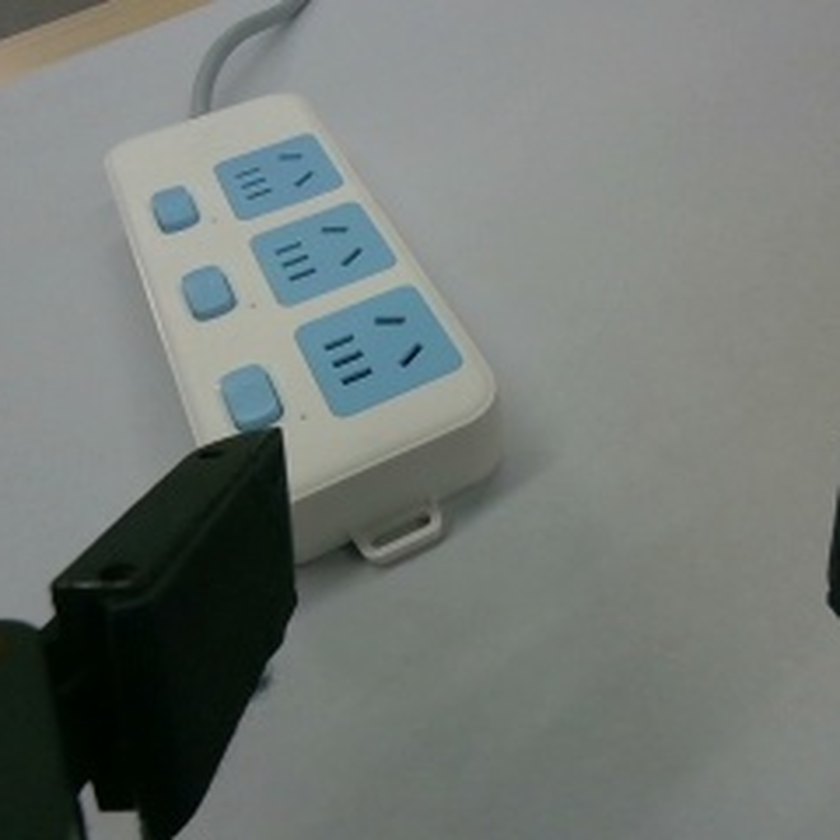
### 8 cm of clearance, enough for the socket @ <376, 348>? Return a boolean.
True

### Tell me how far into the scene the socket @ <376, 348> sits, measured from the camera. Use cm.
The depth is 19.2 cm.

